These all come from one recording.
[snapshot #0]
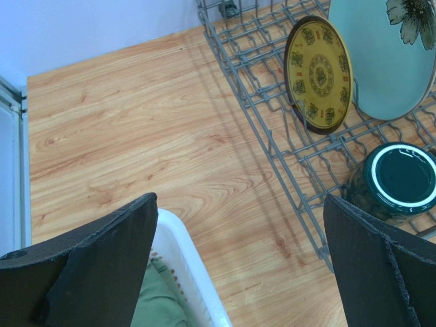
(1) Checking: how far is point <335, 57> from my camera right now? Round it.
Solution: 34 cm
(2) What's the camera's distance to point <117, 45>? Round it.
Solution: 55 cm
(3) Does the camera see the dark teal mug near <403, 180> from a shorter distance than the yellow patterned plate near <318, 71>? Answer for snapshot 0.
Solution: Yes
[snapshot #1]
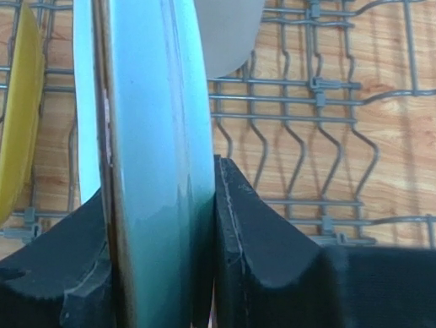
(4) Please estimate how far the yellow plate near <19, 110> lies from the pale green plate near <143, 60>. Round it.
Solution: 23 cm
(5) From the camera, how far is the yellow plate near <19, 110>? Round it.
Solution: 30 cm
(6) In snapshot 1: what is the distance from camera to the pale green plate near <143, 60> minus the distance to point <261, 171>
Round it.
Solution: -36 cm
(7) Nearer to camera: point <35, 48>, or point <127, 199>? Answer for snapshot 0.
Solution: Point <127, 199>
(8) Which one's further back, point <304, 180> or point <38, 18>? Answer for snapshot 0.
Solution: Point <38, 18>
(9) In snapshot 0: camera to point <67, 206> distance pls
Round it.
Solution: 44 cm
